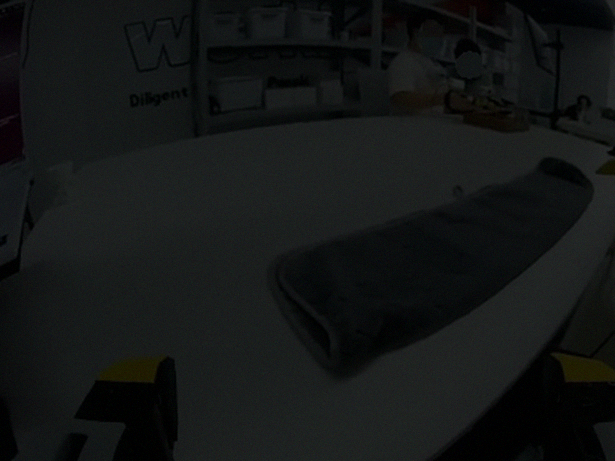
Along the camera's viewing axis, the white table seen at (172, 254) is 37.1 cm out.
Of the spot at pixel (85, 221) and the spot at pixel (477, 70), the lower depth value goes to the spot at pixel (85, 221).
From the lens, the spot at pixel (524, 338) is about 20.9 cm away.
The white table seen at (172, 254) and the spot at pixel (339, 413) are 28.2 cm apart.
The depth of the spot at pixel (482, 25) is 291.4 cm.
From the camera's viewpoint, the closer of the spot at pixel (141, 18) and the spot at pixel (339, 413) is the spot at pixel (339, 413).
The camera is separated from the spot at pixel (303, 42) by 211.9 cm.
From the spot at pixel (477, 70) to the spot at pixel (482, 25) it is 210.9 cm.
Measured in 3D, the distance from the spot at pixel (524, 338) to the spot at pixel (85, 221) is 66.0 cm.
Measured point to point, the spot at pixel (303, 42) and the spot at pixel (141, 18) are 145.5 cm apart.
